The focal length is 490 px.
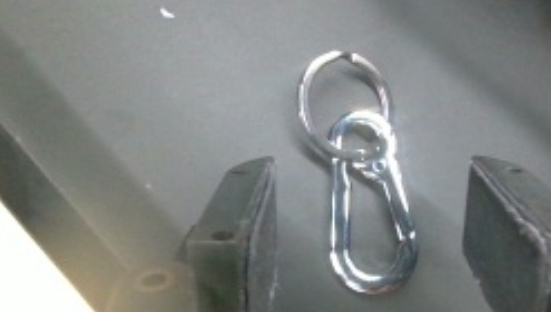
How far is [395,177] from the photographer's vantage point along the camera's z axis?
135 mm

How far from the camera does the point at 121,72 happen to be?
5.79 inches

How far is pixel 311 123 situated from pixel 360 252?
0.129ft

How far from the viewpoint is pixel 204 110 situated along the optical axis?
0.143m

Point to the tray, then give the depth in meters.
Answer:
(59, 34), 0.151 meters

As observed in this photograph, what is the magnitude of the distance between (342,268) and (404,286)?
1.8 cm

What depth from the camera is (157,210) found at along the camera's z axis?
0.457ft

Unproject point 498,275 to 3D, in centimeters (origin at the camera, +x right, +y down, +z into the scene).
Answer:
(4.0, 2.2, 8.4)

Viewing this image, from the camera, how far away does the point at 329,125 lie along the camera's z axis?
0.140 metres

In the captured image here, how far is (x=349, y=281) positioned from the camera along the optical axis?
0.132m

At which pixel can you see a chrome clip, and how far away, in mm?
[371,228], 134 mm

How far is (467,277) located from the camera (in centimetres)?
13.0

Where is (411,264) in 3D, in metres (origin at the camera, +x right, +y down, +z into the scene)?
(0.038, 0.030, 0.131)

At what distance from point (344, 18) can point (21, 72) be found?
9.6 cm

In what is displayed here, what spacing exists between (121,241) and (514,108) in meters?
0.119

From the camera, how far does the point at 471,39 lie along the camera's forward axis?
0.463 feet
